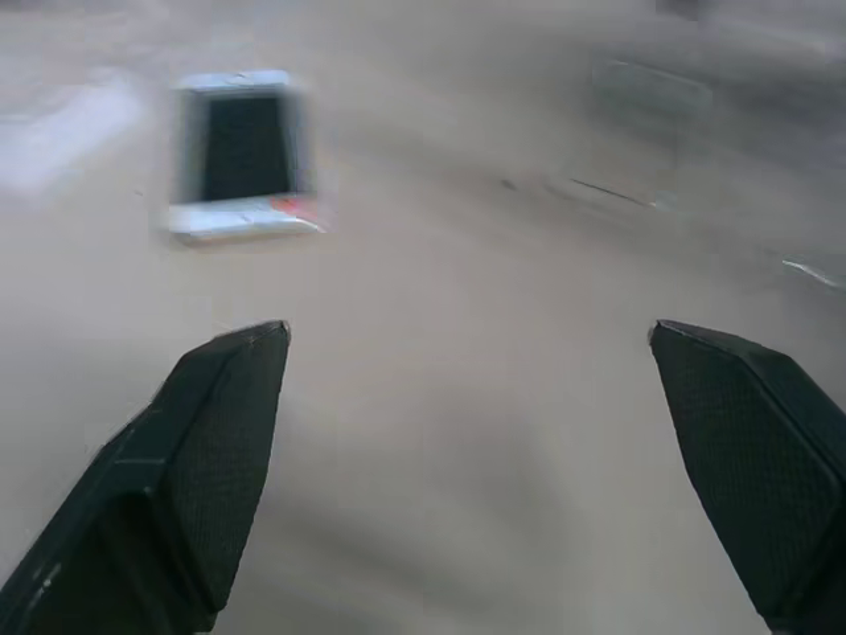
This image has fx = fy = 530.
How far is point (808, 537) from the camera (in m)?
0.060
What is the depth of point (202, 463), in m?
0.065
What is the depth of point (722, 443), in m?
0.077
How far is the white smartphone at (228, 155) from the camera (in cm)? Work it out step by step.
Actual size ≈ 5.6 cm
Opposite edges: (177, 159), (306, 149)
Apparent size = √((306 - 177)² + (159 - 149)²) = 129 px
Depth = focal length × actual size / apparent size = 530 × 5.6 / 129 = 23.0 cm
